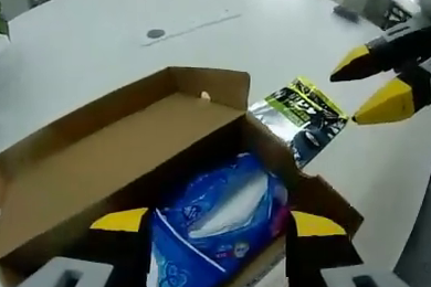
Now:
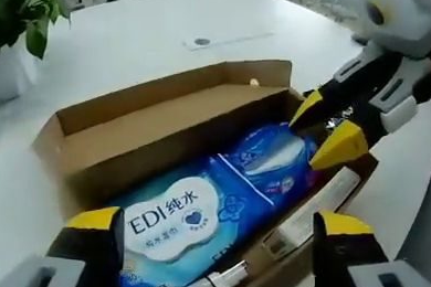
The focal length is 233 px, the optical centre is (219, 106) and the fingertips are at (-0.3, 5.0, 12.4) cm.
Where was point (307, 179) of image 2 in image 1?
[271, 228]
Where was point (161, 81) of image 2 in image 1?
[102, 100]
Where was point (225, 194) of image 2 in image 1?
[166, 262]
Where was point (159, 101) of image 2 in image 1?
[104, 124]
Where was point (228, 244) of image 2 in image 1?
out of view
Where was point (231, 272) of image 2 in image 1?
out of view
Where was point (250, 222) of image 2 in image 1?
out of view
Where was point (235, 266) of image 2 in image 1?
out of view
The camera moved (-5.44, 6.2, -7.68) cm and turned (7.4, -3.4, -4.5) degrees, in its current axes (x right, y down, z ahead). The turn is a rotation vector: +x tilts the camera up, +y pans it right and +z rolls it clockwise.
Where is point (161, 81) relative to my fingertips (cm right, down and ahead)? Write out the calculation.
In image 1: (102, 100)
Lens distortion: too large to triangulate
Estimated depth ≈ 36.1 cm
Right of the camera ≈ -9.2 cm
Down from the camera ≈ -4.0 cm
From the fingertips = (right, down, depth) - fingertips = (-9.2, -4.0, 36.1) - (-0.3, 5.0, 12.4) = (-8.9, -9.0, 23.7) cm
Would the fingertips close on that exact spot? no
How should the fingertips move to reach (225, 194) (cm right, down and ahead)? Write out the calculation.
In image 1: (166, 262)
Lens distortion: too large to triangulate
Estimated depth ≈ 22.4 cm
Right of the camera ≈ 0.6 cm
Down from the camera ≈ 9.0 cm
From the fingertips = (right, down, depth) - fingertips = (0.6, 9.0, 22.4) - (-0.3, 5.0, 12.4) = (0.9, 4.0, 10.0) cm
Would the fingertips close on that exact spot? no
